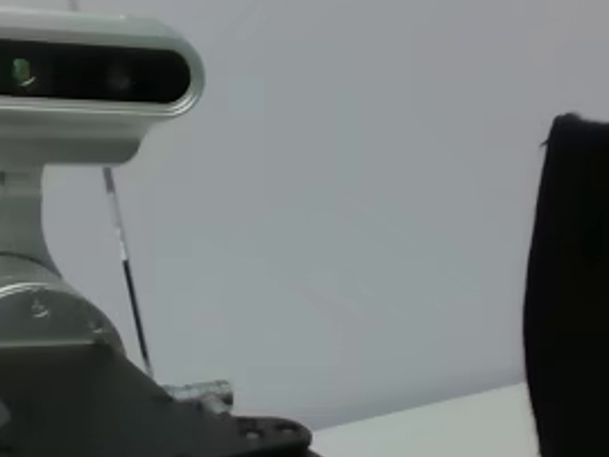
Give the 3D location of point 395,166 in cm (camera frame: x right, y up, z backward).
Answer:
(5.5, 3.8, -84.5)

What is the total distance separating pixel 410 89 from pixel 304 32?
7.5 centimetres

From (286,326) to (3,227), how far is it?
1.329 ft

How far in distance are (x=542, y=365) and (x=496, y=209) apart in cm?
55.2

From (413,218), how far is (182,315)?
155 mm

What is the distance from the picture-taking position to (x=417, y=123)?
84.7 centimetres

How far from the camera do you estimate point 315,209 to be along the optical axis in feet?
2.742

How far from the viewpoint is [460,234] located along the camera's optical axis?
0.859 meters

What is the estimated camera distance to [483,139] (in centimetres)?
85.8

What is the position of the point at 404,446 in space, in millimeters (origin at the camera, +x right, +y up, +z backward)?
(55, -120, -754)

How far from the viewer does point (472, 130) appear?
0.856m

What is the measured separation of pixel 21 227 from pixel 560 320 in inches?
8.14

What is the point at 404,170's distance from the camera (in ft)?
2.780

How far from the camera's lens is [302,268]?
2.745 ft

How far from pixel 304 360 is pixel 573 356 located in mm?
539

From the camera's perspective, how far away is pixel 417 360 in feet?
2.819

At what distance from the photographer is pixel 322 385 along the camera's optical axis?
0.846 meters

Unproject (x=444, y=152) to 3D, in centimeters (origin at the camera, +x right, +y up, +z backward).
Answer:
(8.6, 4.6, -85.3)
